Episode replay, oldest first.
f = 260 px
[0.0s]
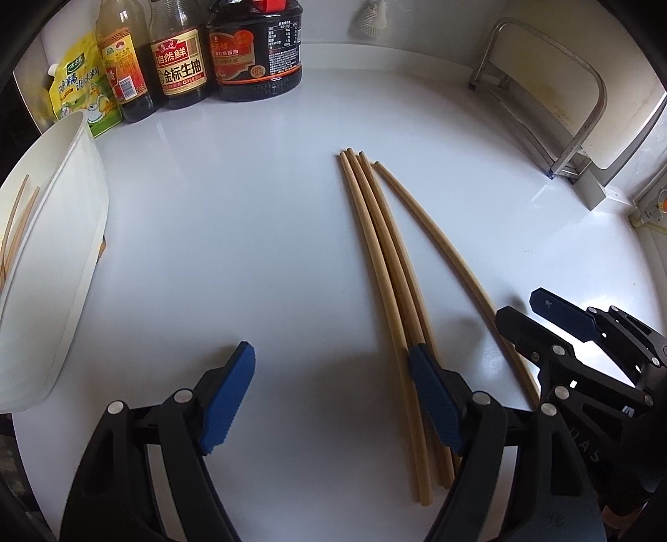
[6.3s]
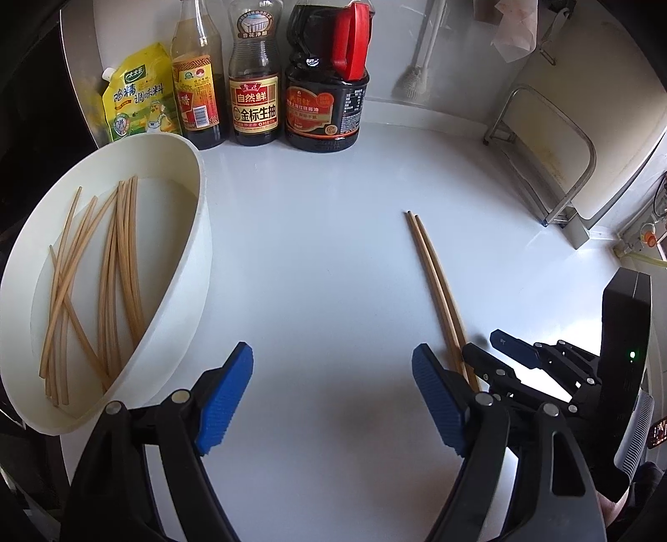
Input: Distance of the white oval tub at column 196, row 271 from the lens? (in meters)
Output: Looking through the camera, the white oval tub at column 196, row 271 is about 0.141 m away.
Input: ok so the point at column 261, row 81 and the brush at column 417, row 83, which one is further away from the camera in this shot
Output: Measured from the camera, the farther of the point at column 261, row 81 and the brush at column 417, row 83 is the brush at column 417, row 83.
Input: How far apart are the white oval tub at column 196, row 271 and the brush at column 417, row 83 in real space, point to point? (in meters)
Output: The vector from the white oval tub at column 196, row 271 to the brush at column 417, row 83 has a length of 0.394 m.
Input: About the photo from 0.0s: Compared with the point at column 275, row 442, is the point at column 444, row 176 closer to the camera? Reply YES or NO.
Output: NO
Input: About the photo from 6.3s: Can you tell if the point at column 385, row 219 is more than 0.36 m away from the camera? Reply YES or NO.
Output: NO
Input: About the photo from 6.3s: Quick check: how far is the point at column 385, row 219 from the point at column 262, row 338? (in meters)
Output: As the crow flies, the point at column 385, row 219 to the point at column 262, row 338 is 0.168 m.
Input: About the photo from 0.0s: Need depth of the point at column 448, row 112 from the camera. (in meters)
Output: The estimated depth of the point at column 448, row 112 from the camera is 0.239 m.
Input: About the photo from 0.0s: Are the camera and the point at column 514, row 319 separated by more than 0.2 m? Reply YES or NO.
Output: NO
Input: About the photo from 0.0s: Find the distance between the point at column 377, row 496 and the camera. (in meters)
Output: In camera coordinates, the point at column 377, row 496 has a depth of 0.095 m.
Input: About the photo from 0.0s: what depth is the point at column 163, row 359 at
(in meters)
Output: The camera sees the point at column 163, row 359 at a depth of 0.114 m.
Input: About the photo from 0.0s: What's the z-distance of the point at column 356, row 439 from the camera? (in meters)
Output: The estimated depth of the point at column 356, row 439 from the camera is 0.108 m.
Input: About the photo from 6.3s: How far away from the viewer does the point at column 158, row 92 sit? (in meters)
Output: In camera coordinates, the point at column 158, row 92 has a depth of 0.219 m.
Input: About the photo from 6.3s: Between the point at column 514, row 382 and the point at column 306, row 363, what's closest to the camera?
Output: In the depth comparison of the point at column 514, row 382 and the point at column 306, row 363, the closer one is the point at column 514, row 382.
